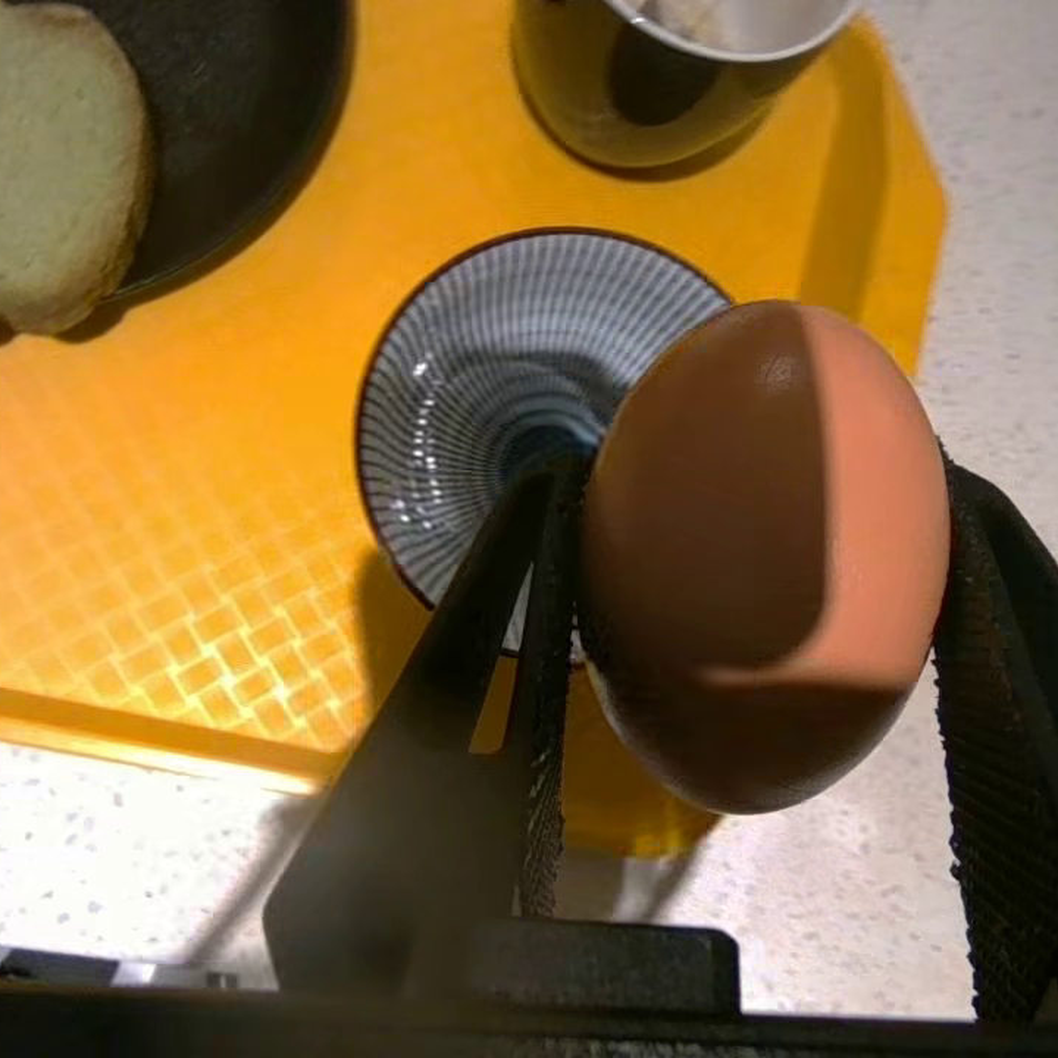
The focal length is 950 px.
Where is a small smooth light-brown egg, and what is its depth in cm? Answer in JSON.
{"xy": [766, 551], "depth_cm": 9.9}
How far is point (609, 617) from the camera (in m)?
0.111
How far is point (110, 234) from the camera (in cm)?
23.3
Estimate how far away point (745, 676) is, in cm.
10.1
